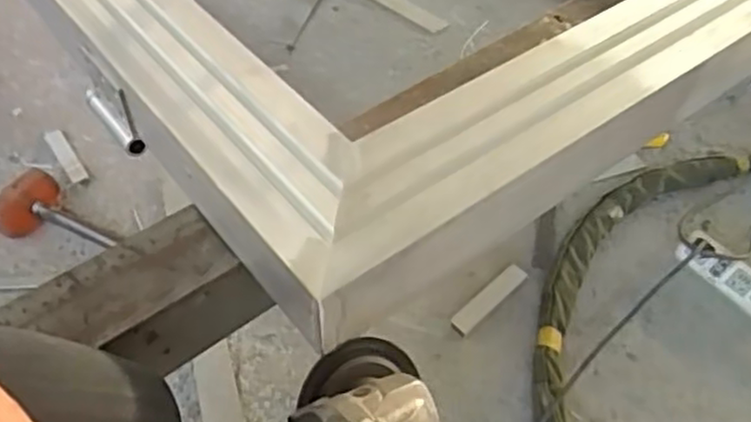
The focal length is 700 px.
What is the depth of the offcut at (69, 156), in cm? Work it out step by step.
Endpoints: (50, 130), (81, 182)
Physical size ≈ 10.3 cm
Apparent size = √((81 - 50)² + (182 - 130)²) = 61 px
Depth = focal length · physical size / apparent size = 700 · 10.3 / 61 = 118.2 cm
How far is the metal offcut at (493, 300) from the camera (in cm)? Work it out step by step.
Endpoints: (455, 330), (520, 268)
Physical size ≈ 13.1 cm
Apparent size = √((520 - 455)² + (330 - 268)²) = 90 px
Depth = focal length · physical size / apparent size = 700 · 13.1 / 90 = 101.9 cm
